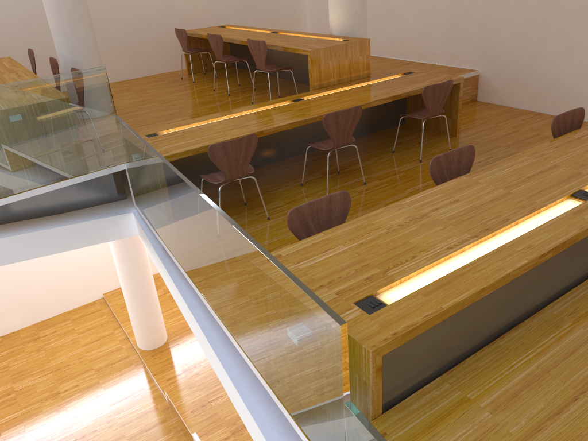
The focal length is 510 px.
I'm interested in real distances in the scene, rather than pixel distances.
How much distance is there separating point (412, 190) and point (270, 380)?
2.35 metres

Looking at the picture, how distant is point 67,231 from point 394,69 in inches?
181

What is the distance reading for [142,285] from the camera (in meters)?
6.68

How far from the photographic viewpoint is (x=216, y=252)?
251cm

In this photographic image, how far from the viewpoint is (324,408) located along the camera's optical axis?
1.83 meters

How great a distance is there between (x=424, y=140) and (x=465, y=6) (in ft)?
7.04

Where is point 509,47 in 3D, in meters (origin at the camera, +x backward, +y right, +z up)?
(-5.89, 2.49, 1.99)

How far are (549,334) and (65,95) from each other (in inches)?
137

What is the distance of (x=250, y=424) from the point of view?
2.68 metres

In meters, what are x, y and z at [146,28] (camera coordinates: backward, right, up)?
(-7.44, -2.16, 2.80)

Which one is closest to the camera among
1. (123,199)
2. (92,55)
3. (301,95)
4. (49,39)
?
(123,199)

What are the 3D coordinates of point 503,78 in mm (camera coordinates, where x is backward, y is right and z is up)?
(-6063, 2499, 1692)

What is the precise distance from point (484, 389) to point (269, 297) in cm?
87

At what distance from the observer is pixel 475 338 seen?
204 centimetres

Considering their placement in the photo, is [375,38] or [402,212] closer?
[402,212]

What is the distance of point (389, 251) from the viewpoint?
2.20 m

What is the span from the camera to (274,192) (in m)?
4.36

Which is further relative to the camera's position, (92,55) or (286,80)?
(286,80)

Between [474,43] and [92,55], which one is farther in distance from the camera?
[474,43]

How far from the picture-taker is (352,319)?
1.80 metres

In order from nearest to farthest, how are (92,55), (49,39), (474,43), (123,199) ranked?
1. (123,199)
2. (92,55)
3. (474,43)
4. (49,39)

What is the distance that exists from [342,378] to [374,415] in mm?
284

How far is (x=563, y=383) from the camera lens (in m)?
1.87
